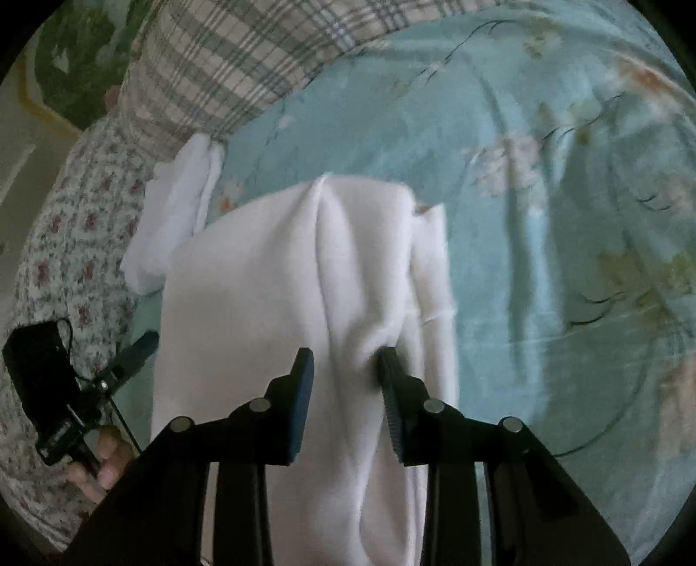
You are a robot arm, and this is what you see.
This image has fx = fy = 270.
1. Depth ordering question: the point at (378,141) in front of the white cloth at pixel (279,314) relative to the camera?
nope
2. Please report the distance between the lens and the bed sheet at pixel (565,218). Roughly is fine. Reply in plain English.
0.12 m, roughly.
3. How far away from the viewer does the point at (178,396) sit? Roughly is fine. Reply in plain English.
Depth: 0.16 m.
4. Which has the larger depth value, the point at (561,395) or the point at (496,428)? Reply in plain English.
The point at (561,395) is deeper.
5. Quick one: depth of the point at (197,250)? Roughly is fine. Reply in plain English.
0.19 m from the camera.
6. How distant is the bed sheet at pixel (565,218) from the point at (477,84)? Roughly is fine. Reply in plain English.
Straight line: 0.16 m.
